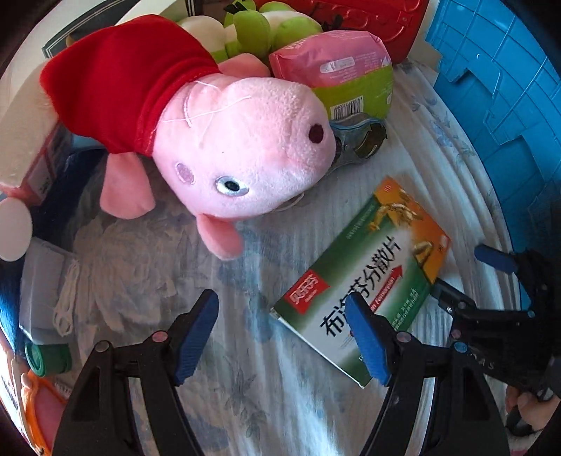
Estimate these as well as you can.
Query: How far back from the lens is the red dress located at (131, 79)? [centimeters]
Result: 6.2 cm
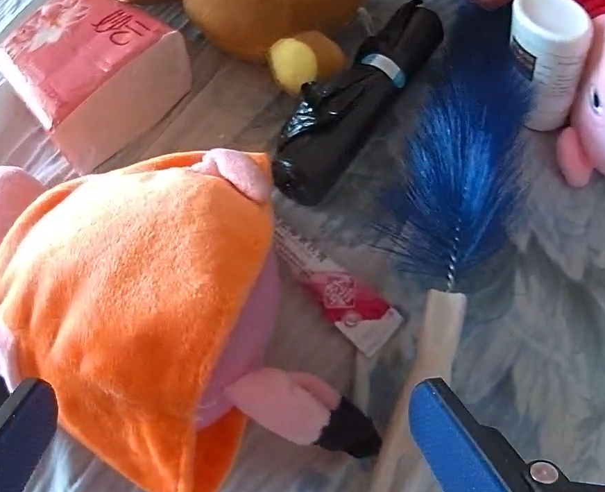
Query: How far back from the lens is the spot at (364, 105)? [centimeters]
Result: 19.3 cm
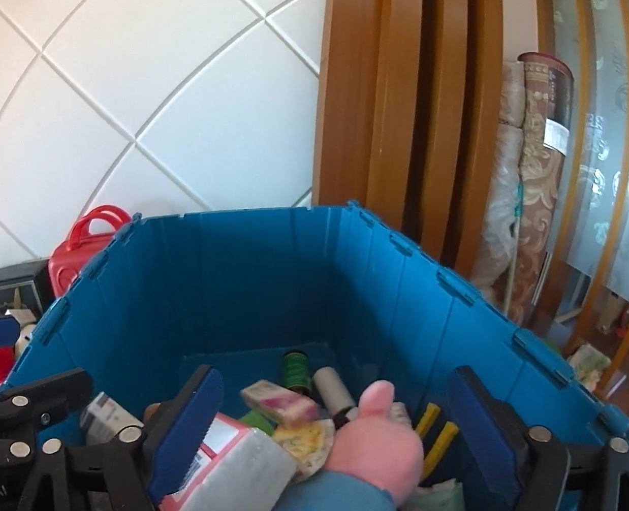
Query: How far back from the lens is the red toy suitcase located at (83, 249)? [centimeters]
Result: 51.6 cm
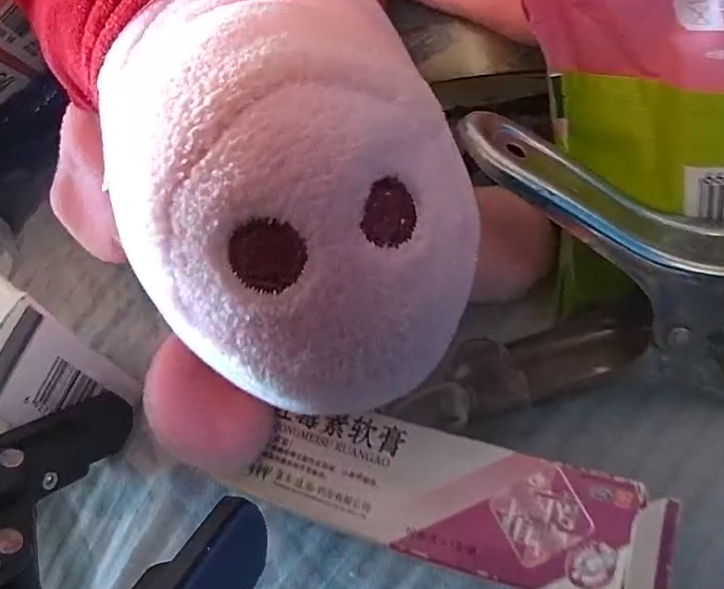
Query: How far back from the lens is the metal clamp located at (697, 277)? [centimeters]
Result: 8.8 cm
